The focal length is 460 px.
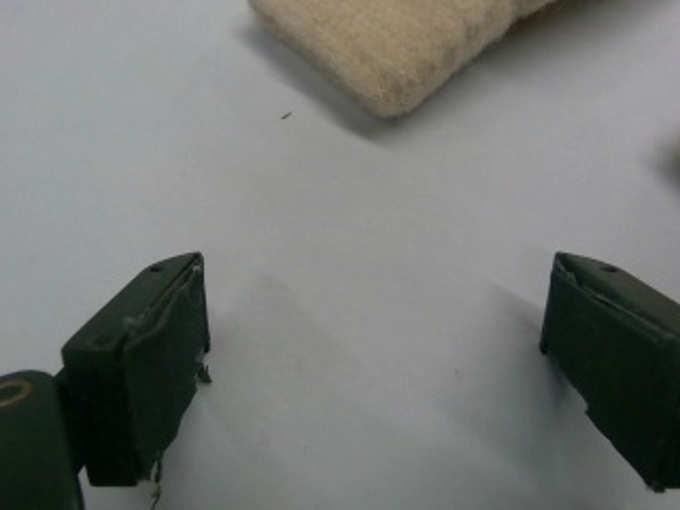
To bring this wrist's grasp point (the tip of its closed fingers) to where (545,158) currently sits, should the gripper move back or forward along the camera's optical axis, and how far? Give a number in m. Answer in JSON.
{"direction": "forward", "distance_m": 0.020}

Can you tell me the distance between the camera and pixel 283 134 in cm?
13.6

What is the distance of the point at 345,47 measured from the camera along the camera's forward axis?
128mm

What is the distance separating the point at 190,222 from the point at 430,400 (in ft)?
0.24

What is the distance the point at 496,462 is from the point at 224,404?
2.26 inches

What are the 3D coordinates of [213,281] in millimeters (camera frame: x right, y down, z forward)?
(-31, 6, 113)

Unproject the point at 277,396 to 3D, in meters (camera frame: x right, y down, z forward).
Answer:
(-0.014, 0.030, 0.099)

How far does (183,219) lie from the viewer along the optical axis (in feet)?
0.40

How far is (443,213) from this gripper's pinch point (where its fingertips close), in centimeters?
2.8

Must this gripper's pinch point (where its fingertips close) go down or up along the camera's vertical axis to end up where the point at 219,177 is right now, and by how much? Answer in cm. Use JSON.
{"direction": "up", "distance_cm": 2.8}

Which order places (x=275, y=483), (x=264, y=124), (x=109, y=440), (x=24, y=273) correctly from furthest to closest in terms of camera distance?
(x=264, y=124)
(x=24, y=273)
(x=275, y=483)
(x=109, y=440)

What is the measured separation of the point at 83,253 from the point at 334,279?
2.52 inches

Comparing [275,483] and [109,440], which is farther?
[275,483]

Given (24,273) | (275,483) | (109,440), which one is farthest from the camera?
(24,273)

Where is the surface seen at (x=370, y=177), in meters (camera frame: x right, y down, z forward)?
(0.009, -0.022, 0.129)

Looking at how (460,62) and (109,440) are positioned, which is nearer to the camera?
(109,440)

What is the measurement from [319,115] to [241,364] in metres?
0.08

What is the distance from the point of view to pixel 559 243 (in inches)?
4.68

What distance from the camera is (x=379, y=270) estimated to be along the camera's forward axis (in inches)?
4.50

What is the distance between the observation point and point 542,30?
161 mm

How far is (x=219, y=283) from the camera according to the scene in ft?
0.37

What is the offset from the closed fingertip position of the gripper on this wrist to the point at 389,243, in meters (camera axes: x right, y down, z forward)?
(0.005, -0.009, 0.006)

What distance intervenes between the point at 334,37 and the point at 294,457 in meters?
0.11

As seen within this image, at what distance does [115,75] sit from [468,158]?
115 mm

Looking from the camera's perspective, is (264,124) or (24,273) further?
(264,124)

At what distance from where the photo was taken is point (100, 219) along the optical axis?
12.1 cm

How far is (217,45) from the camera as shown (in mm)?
156
